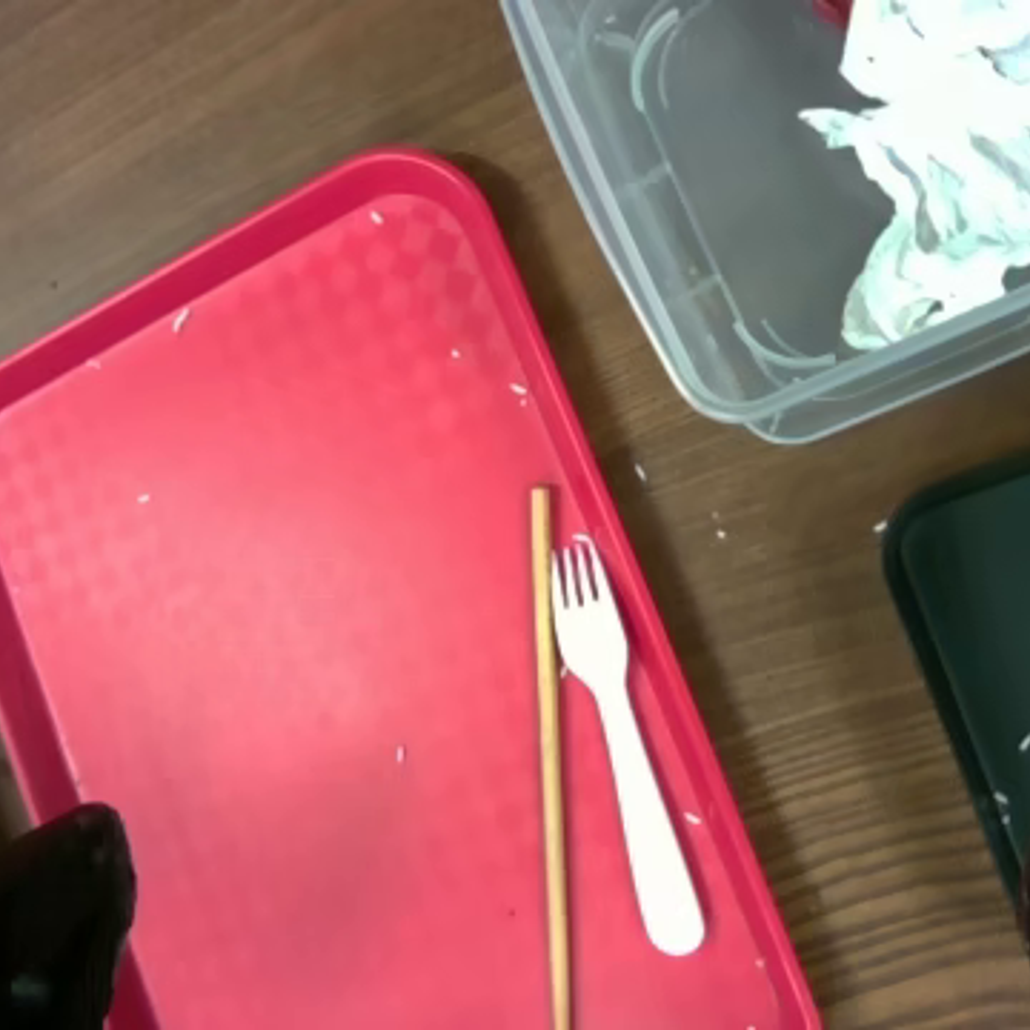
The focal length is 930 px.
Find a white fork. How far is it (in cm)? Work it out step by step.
Position in the image: (593, 642)
Opposite edges: (565, 551), (684, 954)
Size in pixels = sqrt((684 - 565)^2 + (954 - 551)^2) = 420 px
Physical size: about 15.9 cm
Distance from the camera = focal length * physical size / size in pixels = 930 * 15.9 / 420 = 35.2 cm
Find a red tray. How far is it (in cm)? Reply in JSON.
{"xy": [230, 476], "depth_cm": 40.0}
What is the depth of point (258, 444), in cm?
39.7
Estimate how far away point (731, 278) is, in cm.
34.5
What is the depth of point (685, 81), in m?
0.348
